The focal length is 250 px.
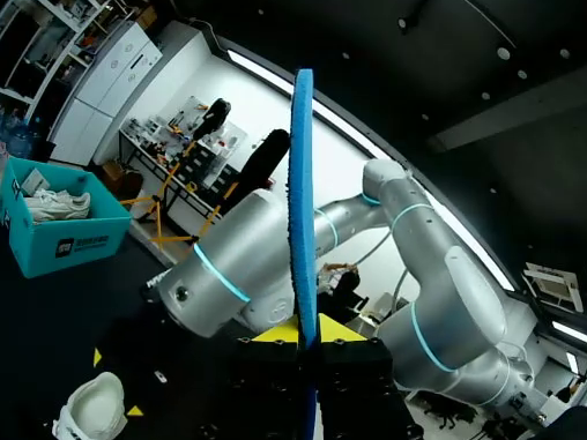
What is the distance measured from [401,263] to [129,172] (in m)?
4.023

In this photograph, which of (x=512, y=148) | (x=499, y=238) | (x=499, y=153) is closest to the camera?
(x=512, y=148)

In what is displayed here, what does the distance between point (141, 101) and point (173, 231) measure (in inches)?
75.03

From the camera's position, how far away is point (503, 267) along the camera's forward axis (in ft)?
8.997

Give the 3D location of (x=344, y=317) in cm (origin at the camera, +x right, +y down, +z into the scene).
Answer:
(48.1, 93.1, 217.3)

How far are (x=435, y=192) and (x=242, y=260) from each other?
3291mm

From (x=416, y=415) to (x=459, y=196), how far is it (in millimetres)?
3176

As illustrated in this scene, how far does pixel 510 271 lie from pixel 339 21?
467.1 centimetres

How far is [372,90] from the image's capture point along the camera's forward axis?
279.3cm

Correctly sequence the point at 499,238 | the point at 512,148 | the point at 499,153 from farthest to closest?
the point at 499,238 > the point at 499,153 > the point at 512,148

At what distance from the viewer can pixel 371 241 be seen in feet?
10.592

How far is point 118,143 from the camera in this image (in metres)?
2.695

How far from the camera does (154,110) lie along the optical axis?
2.960 metres

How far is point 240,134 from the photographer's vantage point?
3144 millimetres

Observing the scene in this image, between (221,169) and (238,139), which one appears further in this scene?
(238,139)

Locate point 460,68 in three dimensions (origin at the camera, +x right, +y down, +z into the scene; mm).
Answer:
(1553, -1465, 1585)

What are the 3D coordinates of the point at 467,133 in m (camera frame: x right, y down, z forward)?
(1.806, -0.927, 1.973)

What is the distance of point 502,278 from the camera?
2.907 m

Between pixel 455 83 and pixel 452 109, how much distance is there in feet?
1.387

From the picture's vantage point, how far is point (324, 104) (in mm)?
2758

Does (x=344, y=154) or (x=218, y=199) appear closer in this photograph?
(x=218, y=199)

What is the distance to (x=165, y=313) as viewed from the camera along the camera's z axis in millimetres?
246

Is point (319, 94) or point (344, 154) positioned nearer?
point (319, 94)
